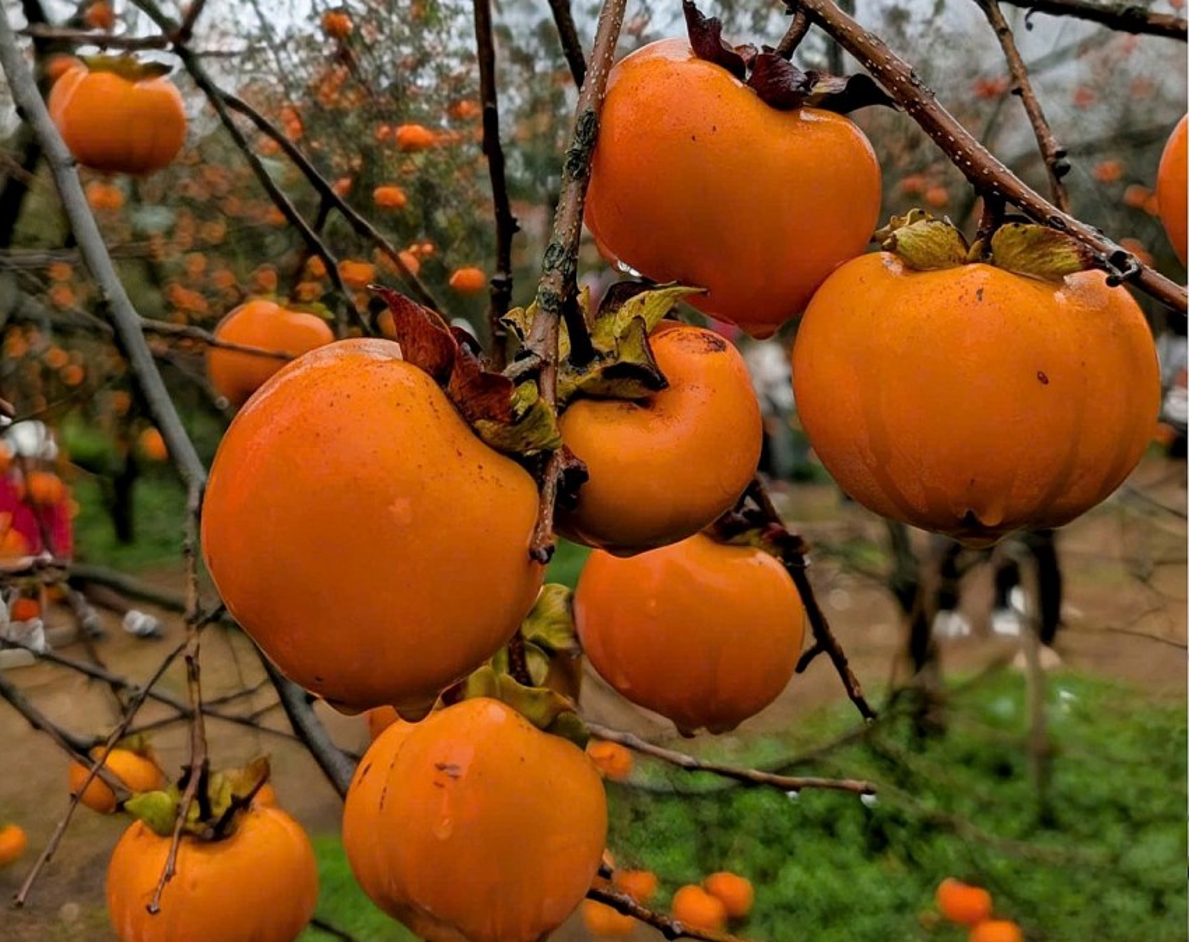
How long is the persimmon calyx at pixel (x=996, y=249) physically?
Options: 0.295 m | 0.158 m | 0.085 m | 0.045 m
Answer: 0.045 m
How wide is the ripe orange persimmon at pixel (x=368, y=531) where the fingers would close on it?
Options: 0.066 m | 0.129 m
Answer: 0.066 m
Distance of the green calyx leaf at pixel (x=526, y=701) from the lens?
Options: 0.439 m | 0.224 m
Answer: 0.439 m
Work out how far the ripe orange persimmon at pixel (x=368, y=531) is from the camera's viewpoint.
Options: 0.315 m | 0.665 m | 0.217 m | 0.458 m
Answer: 0.315 m
